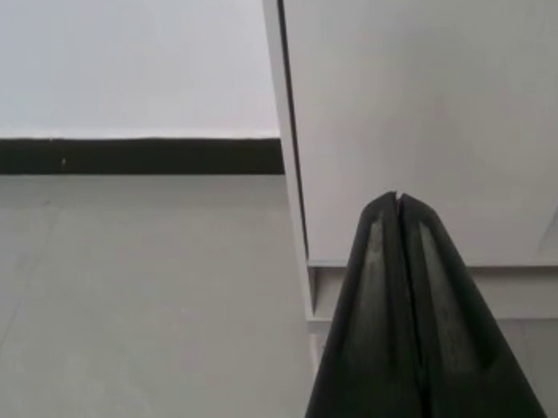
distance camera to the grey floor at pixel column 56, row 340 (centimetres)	54.7
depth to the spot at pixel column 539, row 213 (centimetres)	37.6
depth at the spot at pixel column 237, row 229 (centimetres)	60.6
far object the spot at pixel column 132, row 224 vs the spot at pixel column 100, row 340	spot at pixel column 132, row 224
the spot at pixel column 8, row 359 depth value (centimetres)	54.1
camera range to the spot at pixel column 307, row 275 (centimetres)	45.6
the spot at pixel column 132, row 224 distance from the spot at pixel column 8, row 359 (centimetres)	18.3
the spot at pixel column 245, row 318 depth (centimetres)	53.9
